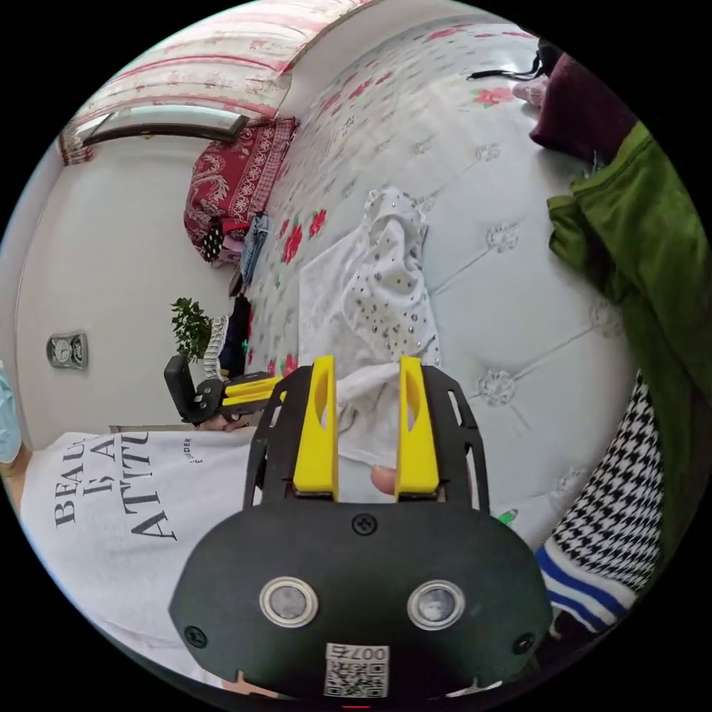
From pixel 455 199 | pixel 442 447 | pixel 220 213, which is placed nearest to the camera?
pixel 442 447

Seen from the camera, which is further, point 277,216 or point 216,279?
point 216,279

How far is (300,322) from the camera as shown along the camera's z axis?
1.780 feet

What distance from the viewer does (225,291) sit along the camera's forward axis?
182.7 centimetres

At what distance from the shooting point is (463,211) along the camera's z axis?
8.53 inches

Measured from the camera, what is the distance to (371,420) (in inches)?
12.69

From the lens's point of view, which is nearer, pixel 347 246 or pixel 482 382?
pixel 482 382

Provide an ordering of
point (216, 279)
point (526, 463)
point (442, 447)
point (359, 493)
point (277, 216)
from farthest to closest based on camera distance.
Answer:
point (216, 279) → point (277, 216) → point (359, 493) → point (526, 463) → point (442, 447)

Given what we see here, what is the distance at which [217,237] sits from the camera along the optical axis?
131.0cm

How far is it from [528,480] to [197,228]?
7.873ft

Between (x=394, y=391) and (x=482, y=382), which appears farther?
(x=394, y=391)

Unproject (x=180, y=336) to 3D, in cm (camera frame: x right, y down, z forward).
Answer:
(-139.6, -21.2, 130.0)

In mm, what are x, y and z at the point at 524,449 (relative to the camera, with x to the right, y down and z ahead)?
(174, 89, 162)

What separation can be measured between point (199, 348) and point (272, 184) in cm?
144.1

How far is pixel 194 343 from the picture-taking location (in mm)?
1273

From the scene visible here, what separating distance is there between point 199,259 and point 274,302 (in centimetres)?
168.8

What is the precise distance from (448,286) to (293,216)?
32.19 inches

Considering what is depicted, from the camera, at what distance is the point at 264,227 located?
106.2cm

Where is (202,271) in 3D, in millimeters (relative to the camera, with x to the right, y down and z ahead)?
(-1552, -918, 1641)

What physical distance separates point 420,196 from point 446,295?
7.47 inches

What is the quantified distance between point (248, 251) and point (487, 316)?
1.433 metres

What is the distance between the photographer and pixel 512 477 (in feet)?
0.547

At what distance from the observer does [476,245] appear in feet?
0.682
